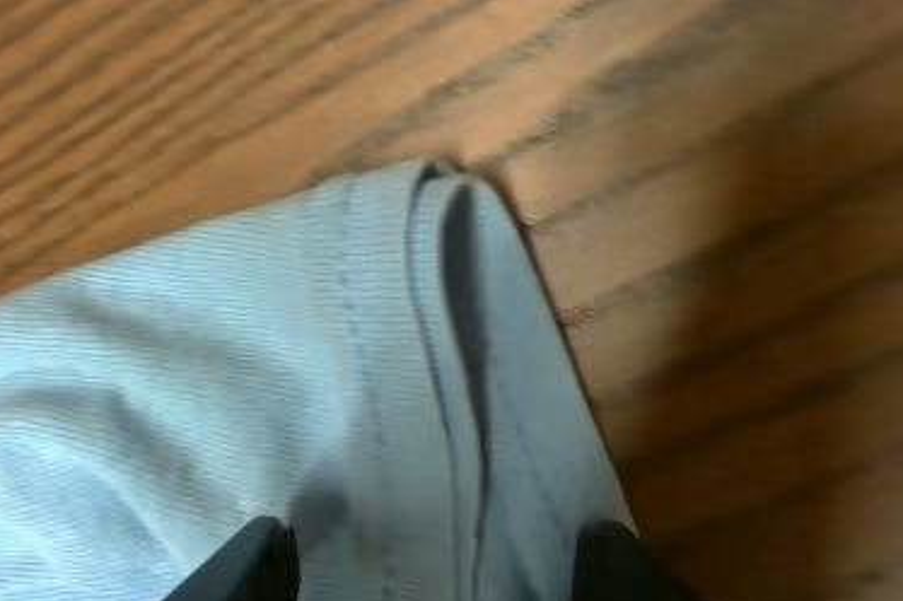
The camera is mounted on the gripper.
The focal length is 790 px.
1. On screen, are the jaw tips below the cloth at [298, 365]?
Yes
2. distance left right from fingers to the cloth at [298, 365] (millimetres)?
Left by 18 millimetres
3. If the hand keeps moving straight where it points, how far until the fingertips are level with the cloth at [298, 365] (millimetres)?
18 millimetres
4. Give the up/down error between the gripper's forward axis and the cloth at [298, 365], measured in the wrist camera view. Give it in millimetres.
Up by 16 millimetres
